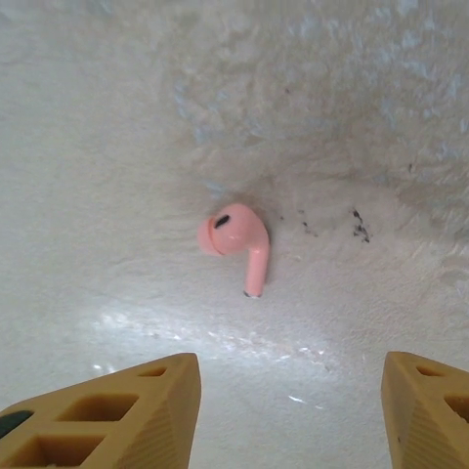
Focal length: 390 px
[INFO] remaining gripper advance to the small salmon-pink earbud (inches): 1.5
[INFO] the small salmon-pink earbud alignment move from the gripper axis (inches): left by 0.7, then up by 0.8
